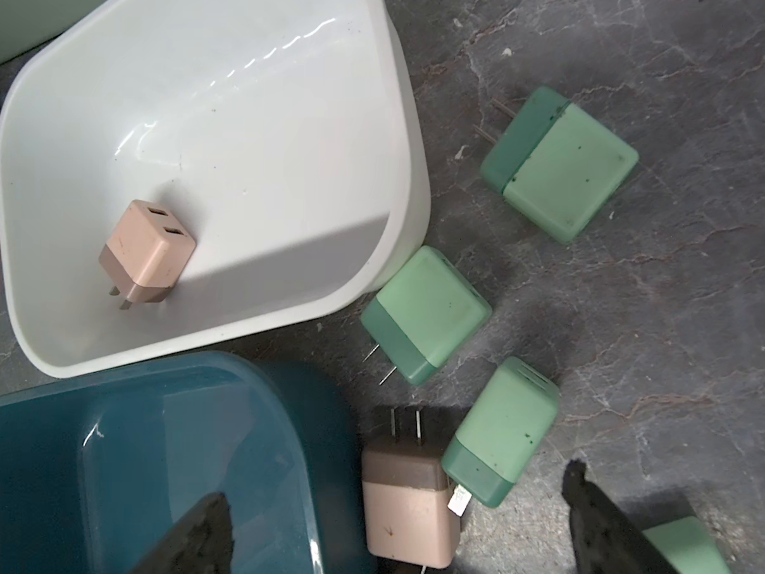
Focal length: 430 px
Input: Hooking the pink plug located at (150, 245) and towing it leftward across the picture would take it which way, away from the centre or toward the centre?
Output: away from the centre
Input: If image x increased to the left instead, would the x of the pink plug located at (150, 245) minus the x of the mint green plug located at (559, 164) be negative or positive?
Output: positive
